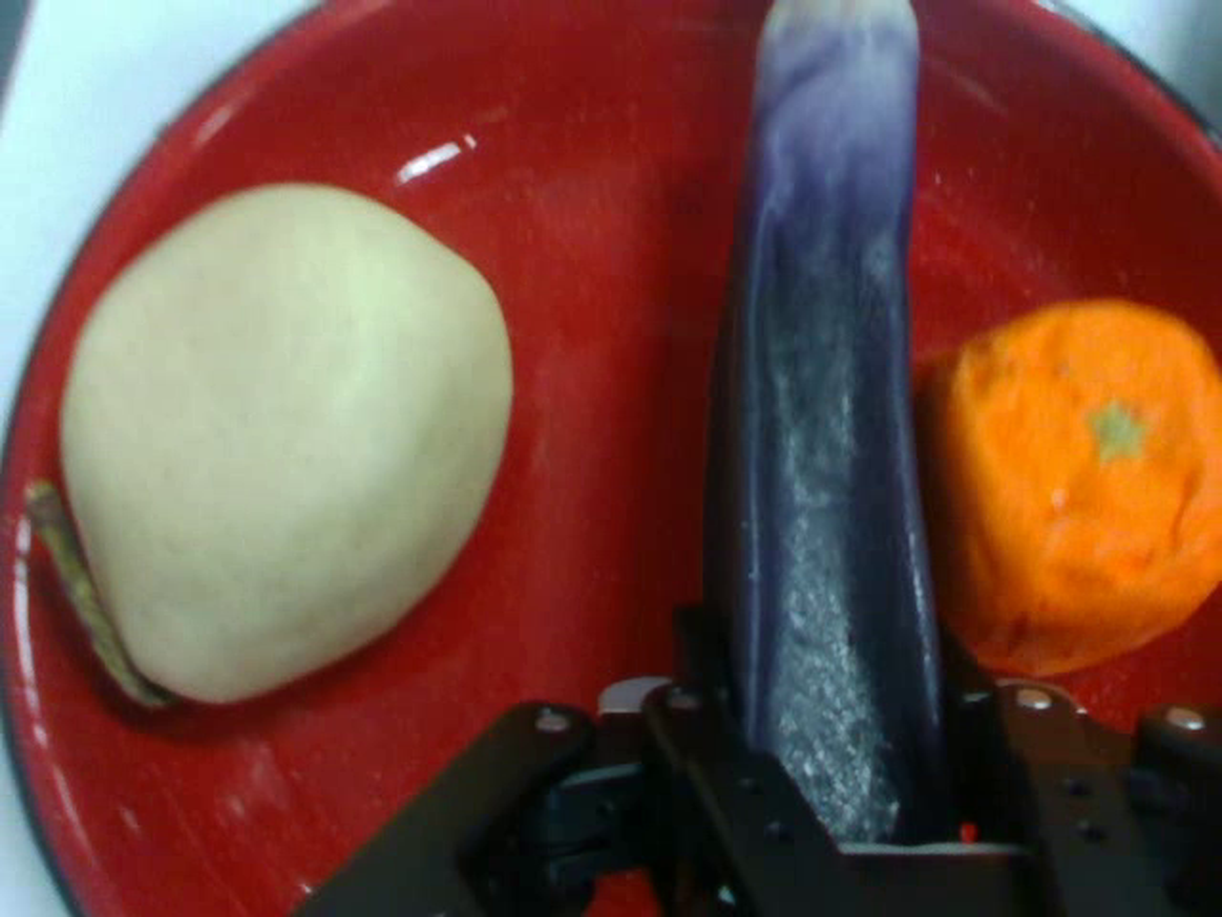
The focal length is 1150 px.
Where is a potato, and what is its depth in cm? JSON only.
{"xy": [289, 438], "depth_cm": 18.7}
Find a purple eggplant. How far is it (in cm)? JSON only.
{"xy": [825, 438], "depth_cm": 16.8}
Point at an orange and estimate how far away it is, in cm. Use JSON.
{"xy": [1081, 478], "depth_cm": 18.3}
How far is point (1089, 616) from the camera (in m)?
0.185
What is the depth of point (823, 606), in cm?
16.0
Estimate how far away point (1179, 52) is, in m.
0.257
